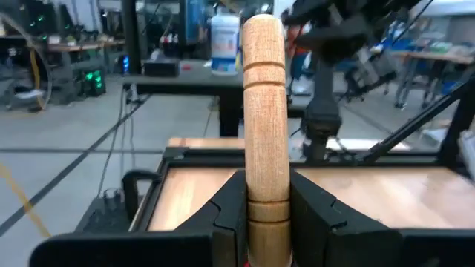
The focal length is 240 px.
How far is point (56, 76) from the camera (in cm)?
382.0
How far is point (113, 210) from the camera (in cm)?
81.1
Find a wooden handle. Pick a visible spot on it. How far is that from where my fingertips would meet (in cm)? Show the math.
Where the fingertips would meet: at (261, 177), depth: about 11.0 cm
Wooden handle: at (266, 136), depth: about 8.7 cm
Ahead = object depth - fingertip depth = 8.7 - 11.0 = -2.3 cm
Right of the fingertips: about 0.0 cm
Down from the fingertips: about -1.9 cm
Straight-line distance = sqrt(ahead^2 + right^2 + down^2) = sqrt((-2.3)^2 + 0.0^2 + (-1.9)^2) = 3.0 cm
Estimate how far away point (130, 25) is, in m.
0.811
